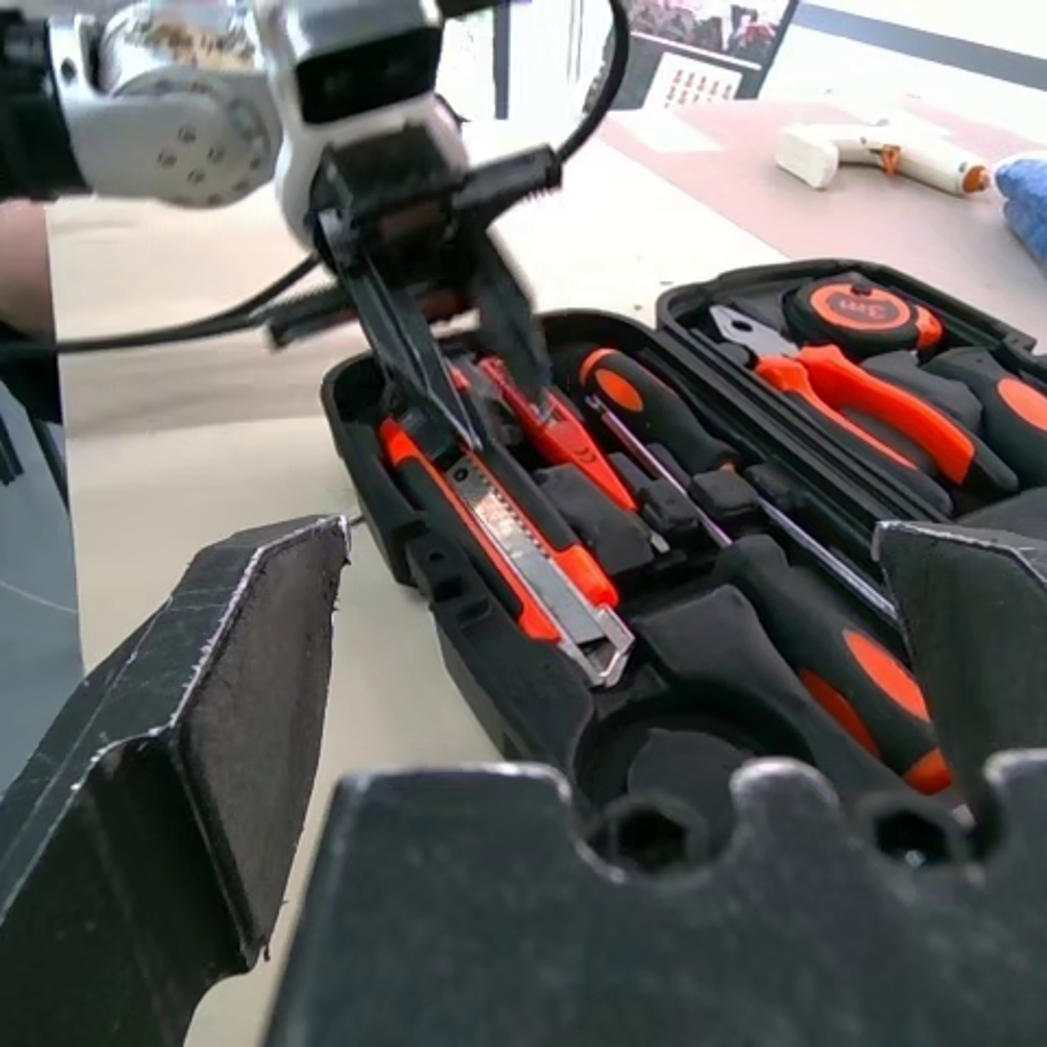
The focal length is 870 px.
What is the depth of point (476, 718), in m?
0.229
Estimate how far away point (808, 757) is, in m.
0.208
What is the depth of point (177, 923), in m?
0.061
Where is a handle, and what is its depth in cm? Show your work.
Position in the image: (657, 413)
Opposite edges: (637, 435), (675, 392)
Span in pixels = √((675 - 637)² + (435 - 392)²) = 57 px
True span ≈ 2.3 cm
Depth = focal length × true span / span in pixels = 870 × 2.3 / 57 = 35.1 cm
